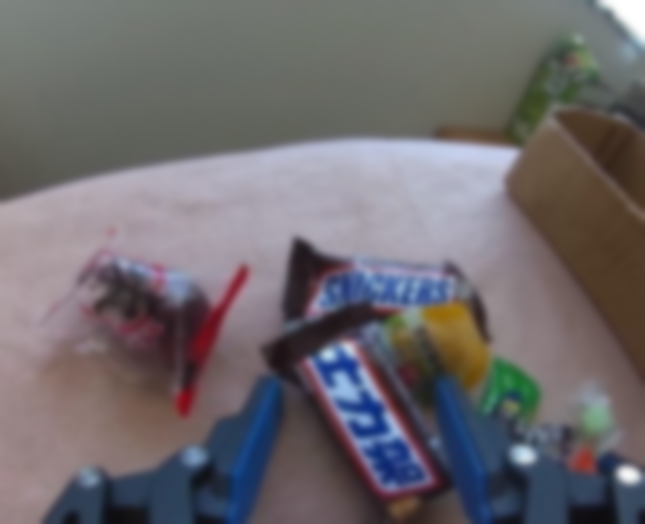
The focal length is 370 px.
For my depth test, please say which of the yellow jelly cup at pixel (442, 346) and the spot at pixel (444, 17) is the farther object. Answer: spot at pixel (444, 17)
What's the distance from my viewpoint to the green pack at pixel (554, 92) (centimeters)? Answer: 64.7
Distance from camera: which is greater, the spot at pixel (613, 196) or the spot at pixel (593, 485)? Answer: spot at pixel (613, 196)
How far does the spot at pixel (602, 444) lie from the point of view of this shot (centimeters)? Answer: 10.5
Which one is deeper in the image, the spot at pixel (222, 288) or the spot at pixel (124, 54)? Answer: spot at pixel (124, 54)
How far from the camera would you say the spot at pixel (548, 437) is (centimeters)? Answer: 10.7
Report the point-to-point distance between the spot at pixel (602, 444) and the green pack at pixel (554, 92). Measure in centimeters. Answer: 81.0
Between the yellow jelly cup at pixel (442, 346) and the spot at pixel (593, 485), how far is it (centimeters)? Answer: 6.9
